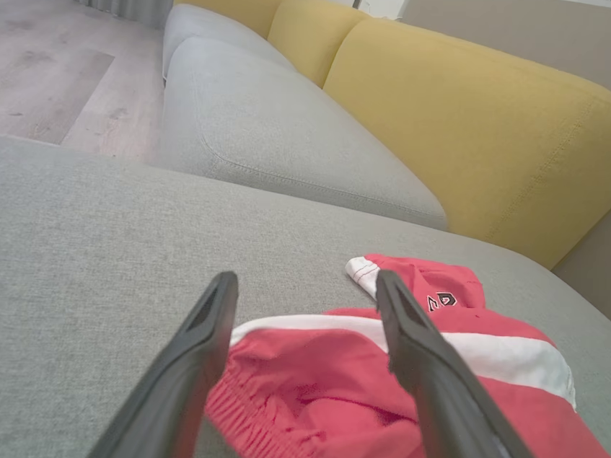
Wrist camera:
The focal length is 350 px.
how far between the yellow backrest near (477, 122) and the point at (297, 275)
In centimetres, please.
That's roughly 72.4 cm.
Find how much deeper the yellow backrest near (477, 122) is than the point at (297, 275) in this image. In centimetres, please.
54.0 cm more distance.
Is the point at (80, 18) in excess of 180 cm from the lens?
yes
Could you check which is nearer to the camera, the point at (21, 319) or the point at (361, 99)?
Closer: the point at (21, 319)
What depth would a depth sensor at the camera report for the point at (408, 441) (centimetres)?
Around 14.2 cm.
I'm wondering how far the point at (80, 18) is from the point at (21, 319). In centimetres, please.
It's about 297.3 cm.
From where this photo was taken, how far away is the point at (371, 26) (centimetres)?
Depth: 137.2 cm.
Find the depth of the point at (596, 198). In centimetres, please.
The camera is 73.4 cm from the point at (596, 198).
